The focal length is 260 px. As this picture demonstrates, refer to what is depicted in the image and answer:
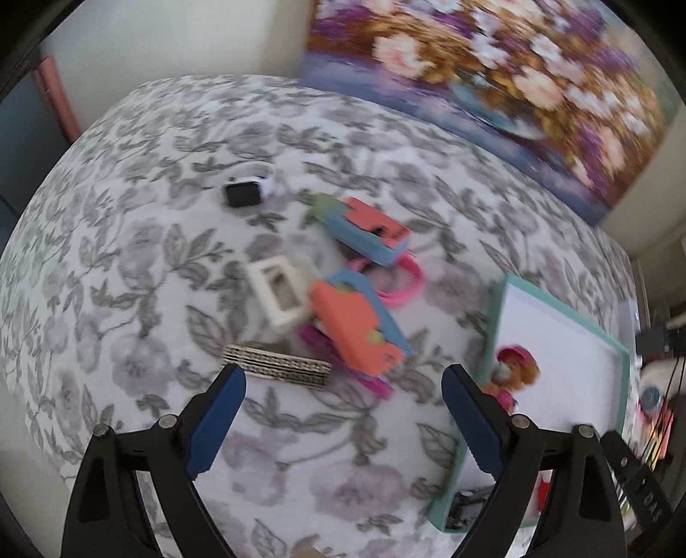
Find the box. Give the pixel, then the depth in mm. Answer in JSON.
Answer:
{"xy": [492, 326], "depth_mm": 204}

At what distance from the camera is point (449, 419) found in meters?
0.19

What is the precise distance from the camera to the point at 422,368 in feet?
0.67

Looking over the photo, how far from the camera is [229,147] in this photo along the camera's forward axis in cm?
27.2

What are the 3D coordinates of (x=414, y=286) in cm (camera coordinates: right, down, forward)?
(6.0, -0.6, 21.2)

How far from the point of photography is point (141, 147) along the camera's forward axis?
26.8 cm

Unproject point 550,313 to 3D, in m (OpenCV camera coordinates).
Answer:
(0.233, 0.020, 0.226)

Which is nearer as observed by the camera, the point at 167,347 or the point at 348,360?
the point at 348,360

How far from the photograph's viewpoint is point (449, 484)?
0.15m

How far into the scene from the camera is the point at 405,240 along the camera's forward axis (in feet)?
0.65

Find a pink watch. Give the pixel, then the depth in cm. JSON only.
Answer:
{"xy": [407, 287], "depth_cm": 22.7}

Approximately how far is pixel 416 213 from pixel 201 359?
24.4 cm

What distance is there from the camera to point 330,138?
289 millimetres

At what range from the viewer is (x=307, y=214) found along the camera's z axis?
0.24 m

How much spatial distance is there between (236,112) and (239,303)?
30.5 centimetres

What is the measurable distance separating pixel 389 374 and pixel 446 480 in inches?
4.43

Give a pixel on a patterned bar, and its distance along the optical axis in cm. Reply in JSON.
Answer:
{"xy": [279, 366], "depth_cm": 17.9}

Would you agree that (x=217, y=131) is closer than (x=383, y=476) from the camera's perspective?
No

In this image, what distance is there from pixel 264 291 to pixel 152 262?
137 mm

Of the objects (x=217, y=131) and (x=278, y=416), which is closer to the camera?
(x=278, y=416)

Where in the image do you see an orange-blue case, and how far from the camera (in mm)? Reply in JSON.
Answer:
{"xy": [355, 330], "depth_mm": 161}

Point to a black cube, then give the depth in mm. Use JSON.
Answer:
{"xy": [242, 193], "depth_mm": 224}
